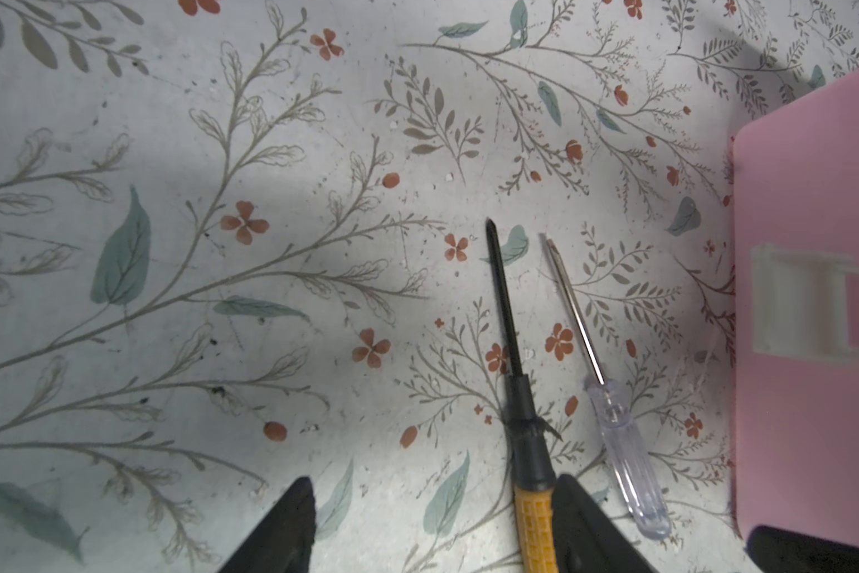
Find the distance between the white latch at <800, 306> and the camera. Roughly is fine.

18 centimetres

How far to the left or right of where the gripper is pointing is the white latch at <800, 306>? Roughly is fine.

18 centimetres to the right

